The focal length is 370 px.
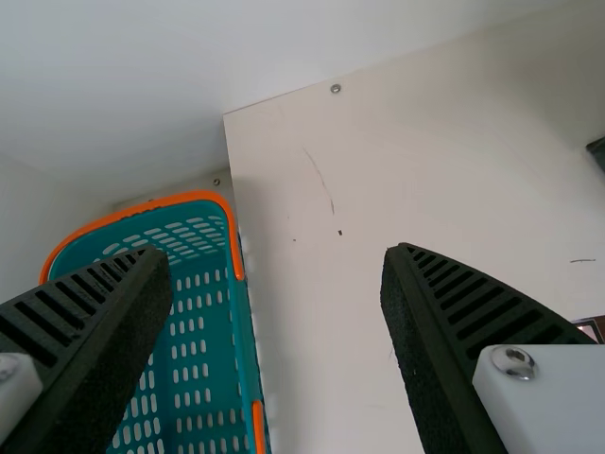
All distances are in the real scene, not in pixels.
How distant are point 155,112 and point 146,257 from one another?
46.9cm

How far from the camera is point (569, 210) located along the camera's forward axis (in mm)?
396

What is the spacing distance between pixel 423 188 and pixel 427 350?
0.389m

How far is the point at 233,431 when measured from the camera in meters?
0.542

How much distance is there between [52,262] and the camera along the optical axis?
476mm

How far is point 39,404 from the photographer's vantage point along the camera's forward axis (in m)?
0.065

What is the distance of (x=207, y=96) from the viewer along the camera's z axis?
509 mm

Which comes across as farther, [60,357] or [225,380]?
[225,380]

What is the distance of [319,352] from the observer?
1.352 feet

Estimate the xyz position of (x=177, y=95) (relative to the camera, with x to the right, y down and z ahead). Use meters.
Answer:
(-0.170, -0.171, 0.497)

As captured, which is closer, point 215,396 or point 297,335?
point 297,335

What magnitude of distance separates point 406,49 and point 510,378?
0.519 metres

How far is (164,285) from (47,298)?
1.30 inches

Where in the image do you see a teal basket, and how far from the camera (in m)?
[194, 351], 0.594 m

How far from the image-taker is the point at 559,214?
39.7cm

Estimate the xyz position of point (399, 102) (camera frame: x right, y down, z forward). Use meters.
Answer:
(0.129, -0.157, 0.488)

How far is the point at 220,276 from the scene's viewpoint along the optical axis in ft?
2.059

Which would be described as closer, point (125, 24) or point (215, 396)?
point (125, 24)
